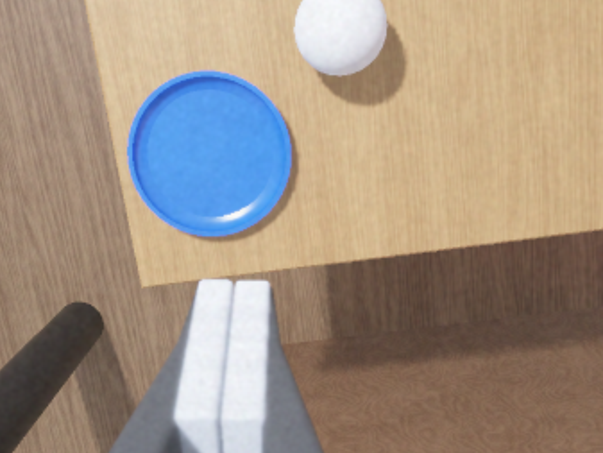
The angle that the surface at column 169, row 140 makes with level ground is 0°.
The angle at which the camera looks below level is 78°.
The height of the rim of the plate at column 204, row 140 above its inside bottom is 1 cm.
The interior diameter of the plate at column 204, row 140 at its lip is 12 cm.
